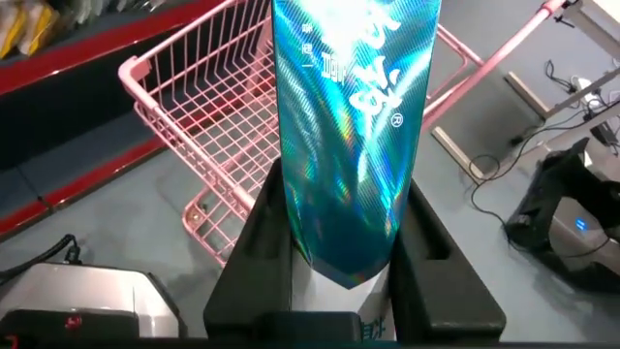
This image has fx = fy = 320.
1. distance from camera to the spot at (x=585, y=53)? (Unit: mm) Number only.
2007
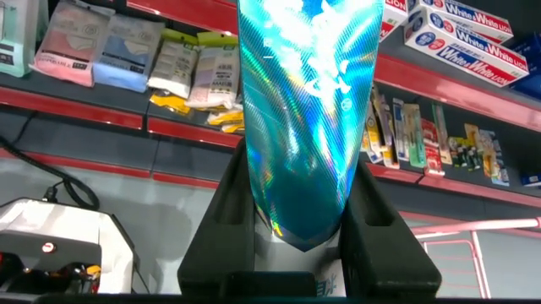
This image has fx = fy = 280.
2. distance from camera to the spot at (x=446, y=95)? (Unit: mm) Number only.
474
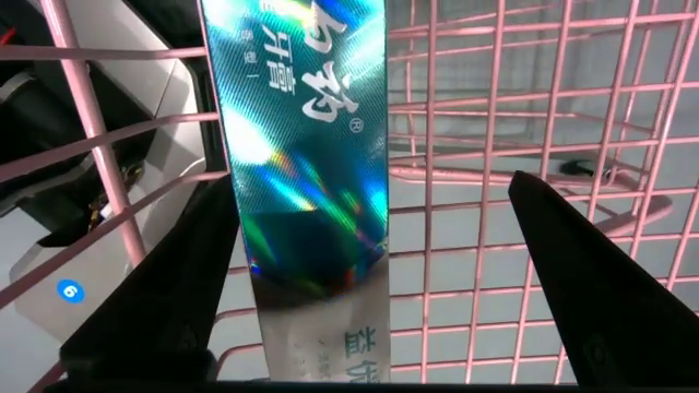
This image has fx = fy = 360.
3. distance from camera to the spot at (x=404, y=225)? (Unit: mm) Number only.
805
